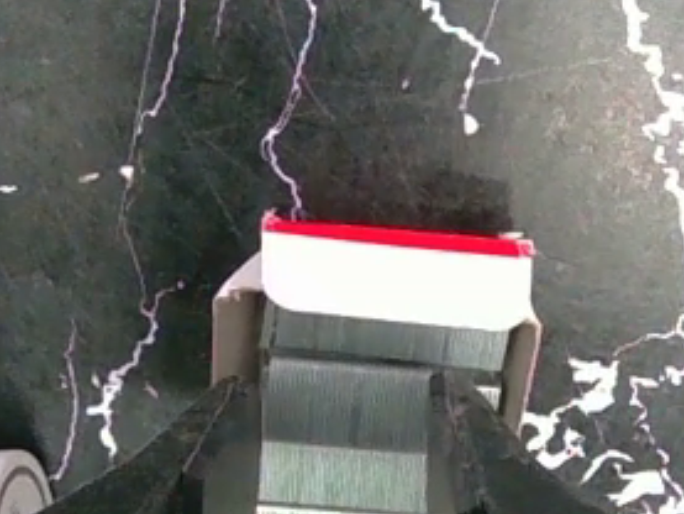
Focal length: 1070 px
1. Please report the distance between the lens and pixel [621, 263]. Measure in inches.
From the viewpoint of this photo, pixel [621, 263] is 6.0 inches away.
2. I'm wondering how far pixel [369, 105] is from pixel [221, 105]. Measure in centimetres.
The direct distance between pixel [221, 105] and pixel [369, 105] works out to 2.0 centimetres.
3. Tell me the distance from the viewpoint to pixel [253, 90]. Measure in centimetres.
The camera is separated from pixel [253, 90] by 14.4 centimetres.
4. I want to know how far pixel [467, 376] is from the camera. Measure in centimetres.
Pixel [467, 376] is at a depth of 15.0 centimetres.
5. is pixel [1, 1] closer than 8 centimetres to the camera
nope
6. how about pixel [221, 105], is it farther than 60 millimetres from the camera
yep
